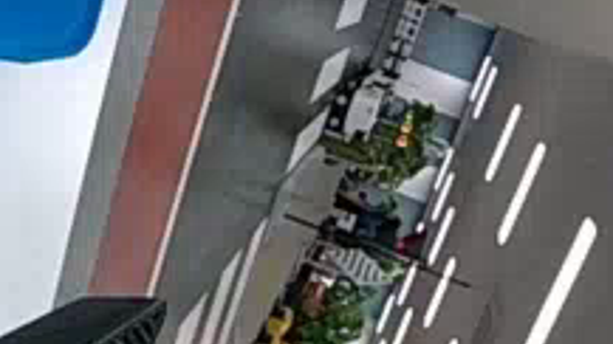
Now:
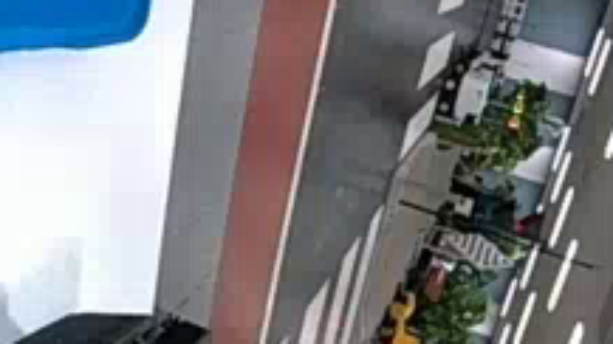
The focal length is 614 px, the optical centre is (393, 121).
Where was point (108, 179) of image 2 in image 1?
[18, 194]
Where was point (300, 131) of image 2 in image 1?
[189, 139]
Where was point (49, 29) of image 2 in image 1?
out of view
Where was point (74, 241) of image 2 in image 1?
out of view
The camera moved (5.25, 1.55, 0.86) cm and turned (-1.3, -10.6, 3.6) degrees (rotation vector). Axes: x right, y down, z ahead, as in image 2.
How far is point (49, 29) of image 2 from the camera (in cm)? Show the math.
Match in image 1: out of view, so can't triangulate
Depth by eye ≈ 40.3 cm
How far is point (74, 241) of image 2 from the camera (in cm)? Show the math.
Match in image 1: out of view, so can't triangulate
Depth by eye ≈ 60.5 cm
